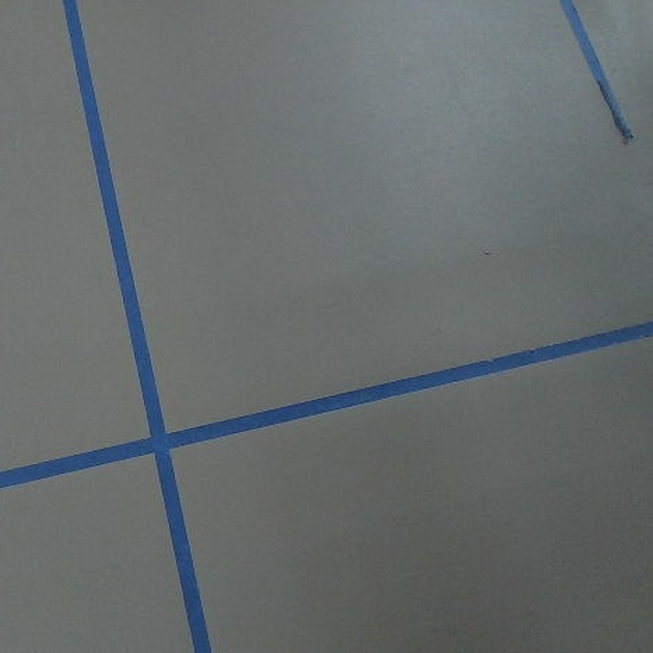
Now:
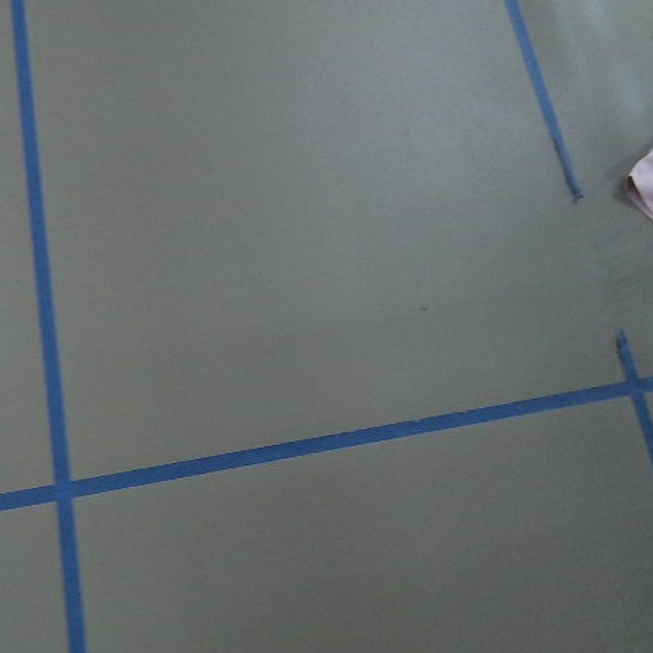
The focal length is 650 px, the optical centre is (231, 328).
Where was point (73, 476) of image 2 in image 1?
[168, 428]
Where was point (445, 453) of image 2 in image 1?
[520, 389]
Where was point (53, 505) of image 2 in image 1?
[152, 457]
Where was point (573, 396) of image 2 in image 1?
[640, 328]
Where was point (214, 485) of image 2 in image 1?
[302, 431]
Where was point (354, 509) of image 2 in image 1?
[437, 446]
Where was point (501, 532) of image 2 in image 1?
[581, 461]
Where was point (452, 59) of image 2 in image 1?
[494, 13]
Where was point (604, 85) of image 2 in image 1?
[644, 29]
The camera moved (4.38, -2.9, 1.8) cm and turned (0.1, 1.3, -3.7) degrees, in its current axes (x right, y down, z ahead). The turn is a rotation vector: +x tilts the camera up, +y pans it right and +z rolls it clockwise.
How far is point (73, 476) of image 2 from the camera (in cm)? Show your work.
Match in image 1: (168, 428)
Lens distortion: small
With the camera's turn undone = (168, 428) rotated by (-0.1, -1.3, 3.7) degrees = (147, 425)
Disparity in x = 147 - 73 = 74 px
Pixels from centre = 147 - 231 = -84 px
Depth = (focal length * move right - pixels from centre * move ahead) / disparity = (650 * 4.38 - (-84) * 1.8) / 74 = (2847 - (-151.2)) / 74 = 2998.2 / 74 = 40.5 cm
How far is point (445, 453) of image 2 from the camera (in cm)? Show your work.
Match in image 1: (520, 389)
Lens distortion: small
With the camera's turn undone = (520, 389) rotated by (-0.1, -1.3, 3.7) degrees = (498, 407)
Disparity in x = 498 - 445 = 53 px
Pixels from centre = 498 - 231 = 267 px
Depth = (focal length * move right - pixels from centre * move ahead) / disparity = (650 * 4.38 - 267 * 1.8) / 53 = (2847 - 480.6) / 53 = 2366.4 / 53 = 44.6 cm
